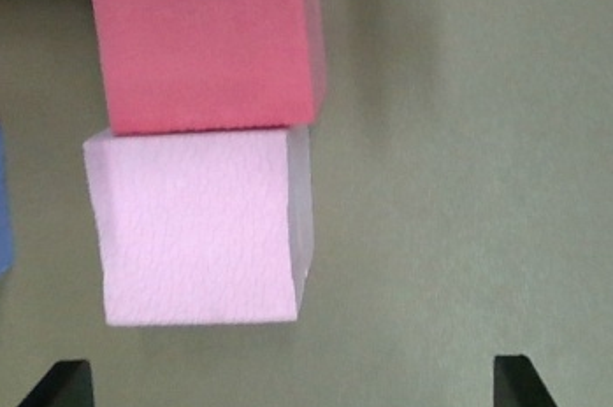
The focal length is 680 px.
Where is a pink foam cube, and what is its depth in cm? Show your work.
Location: (204, 213)
Edges: (197, 133), (201, 323)
Size in the image = sqrt((201 - 197)**2 + (323 - 133)**2) = 190 px
True size ~ 5.8 cm
Distance from the camera = focal length * true size / size in the image = 680 * 5.8 / 190 = 20.8 cm
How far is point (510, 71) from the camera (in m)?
0.25
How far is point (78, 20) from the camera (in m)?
0.25
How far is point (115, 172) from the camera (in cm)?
19.7
